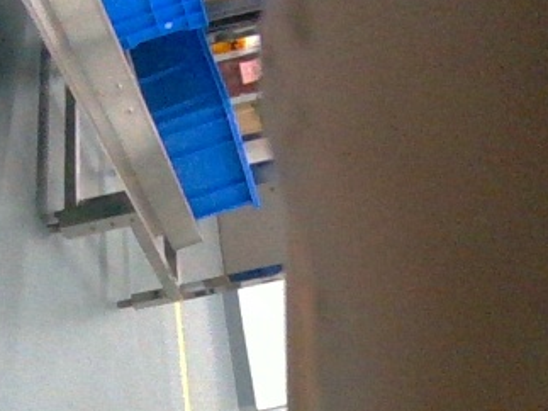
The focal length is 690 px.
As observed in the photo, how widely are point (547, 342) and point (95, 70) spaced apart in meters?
1.09

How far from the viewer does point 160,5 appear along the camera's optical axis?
1.10 meters

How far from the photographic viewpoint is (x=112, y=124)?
117.2 cm

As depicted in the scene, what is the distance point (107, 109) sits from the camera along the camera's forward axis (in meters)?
1.14

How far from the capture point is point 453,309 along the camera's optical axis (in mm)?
53

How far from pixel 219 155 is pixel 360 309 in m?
1.30

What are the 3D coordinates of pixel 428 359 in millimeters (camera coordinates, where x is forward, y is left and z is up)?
(55, -13, -13)

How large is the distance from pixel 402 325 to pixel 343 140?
0.02 meters

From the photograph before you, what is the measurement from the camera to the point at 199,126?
1.28 m

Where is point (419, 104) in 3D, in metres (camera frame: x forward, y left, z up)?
(0.053, -0.011, 0.008)

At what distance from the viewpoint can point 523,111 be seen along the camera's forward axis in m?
0.05

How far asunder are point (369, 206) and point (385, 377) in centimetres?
1.5

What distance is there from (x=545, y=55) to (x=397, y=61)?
0.01m

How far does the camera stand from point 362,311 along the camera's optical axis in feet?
0.20

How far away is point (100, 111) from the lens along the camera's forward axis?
1.14 metres

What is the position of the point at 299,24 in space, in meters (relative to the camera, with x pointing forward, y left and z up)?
(0.061, -0.002, 0.016)

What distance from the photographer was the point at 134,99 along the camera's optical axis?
44.93 inches

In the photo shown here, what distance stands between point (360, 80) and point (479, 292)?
0.02m
